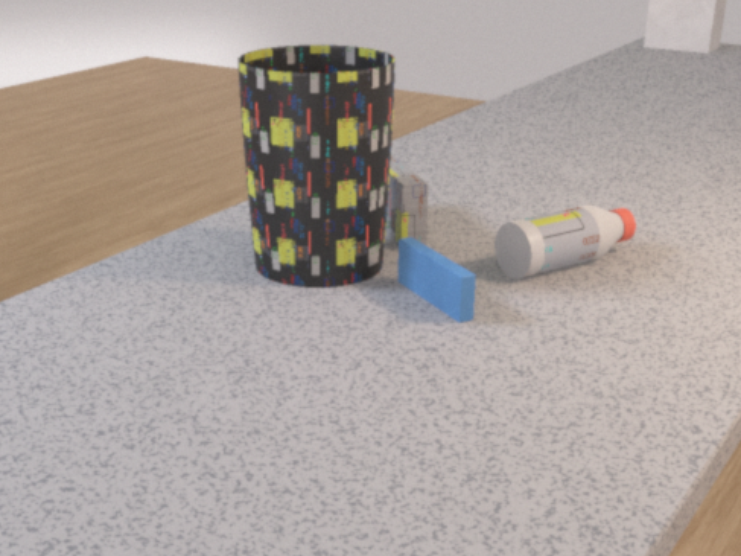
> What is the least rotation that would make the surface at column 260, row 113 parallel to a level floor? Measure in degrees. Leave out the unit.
88
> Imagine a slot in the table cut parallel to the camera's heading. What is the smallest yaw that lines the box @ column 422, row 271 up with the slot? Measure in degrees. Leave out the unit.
28
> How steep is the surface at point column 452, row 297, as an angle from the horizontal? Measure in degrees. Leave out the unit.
90
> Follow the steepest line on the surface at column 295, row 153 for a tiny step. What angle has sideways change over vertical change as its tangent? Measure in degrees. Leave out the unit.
2
